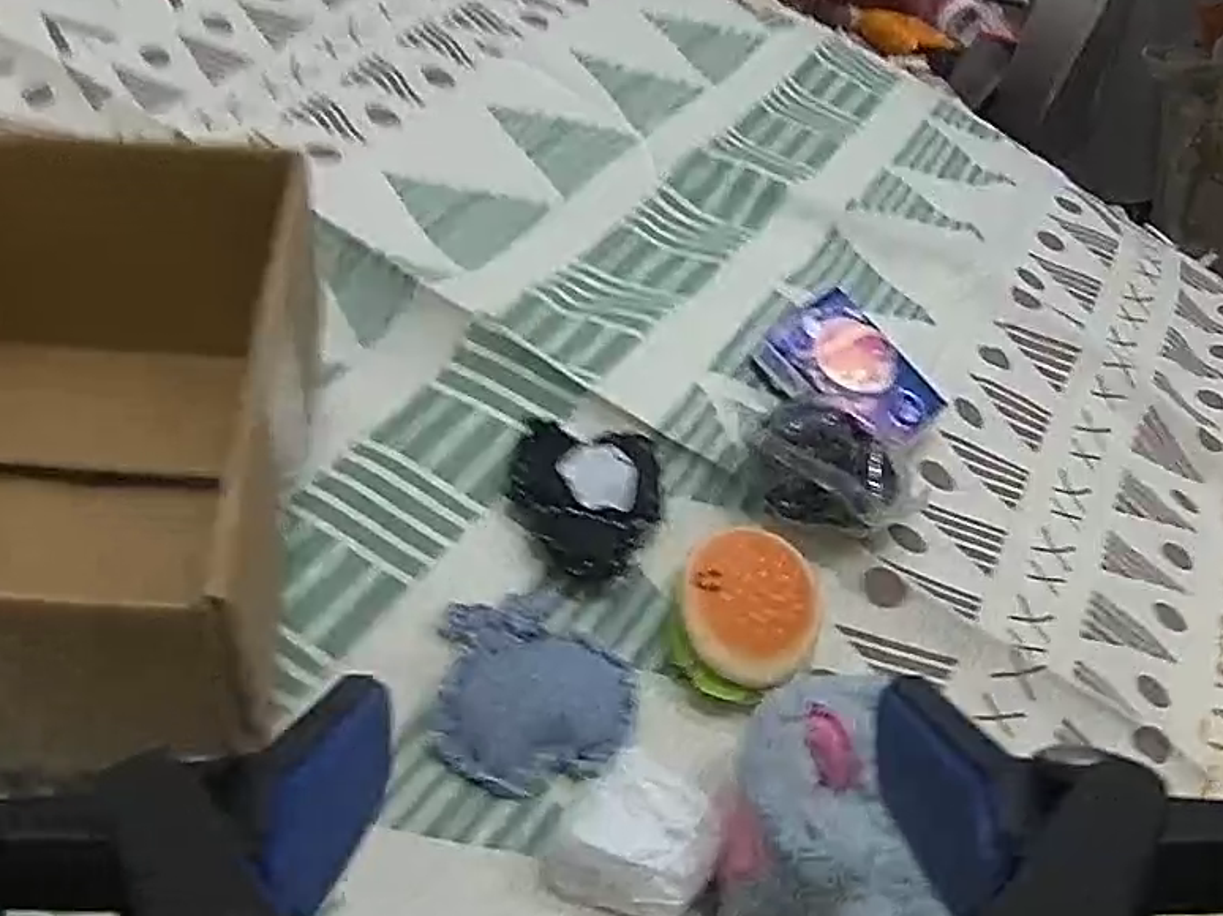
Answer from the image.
If this photo were flipped upside down, would the smooth squishy burger appear below the glossy blue packet at <847, 364>? Format: JSON
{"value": "no"}
If the crumpled white wad were perfectly sharp in this shot, would any blur on the glossy blue packet at <847, 364> come from it being behind the focus or in front of the focus? Format: JSON
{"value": "behind the focus"}
Lowering the maximum range of a depth filter until one of the crumpled white wad or the glossy blue packet at <847, 364> is dropped, which goes first? Format: JSON
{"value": "the glossy blue packet"}
A gripper sweeps horizontally across the image from the left edge to the right edge. Which does it pass first, the black ruffled pouch or the glossy blue packet at <847, 364>? Format: JSON
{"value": "the black ruffled pouch"}
Listing them right to left as the camera sees them, which should I name first, the crumpled white wad or the glossy blue packet at <847, 364>? Format: JSON
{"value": "the glossy blue packet"}
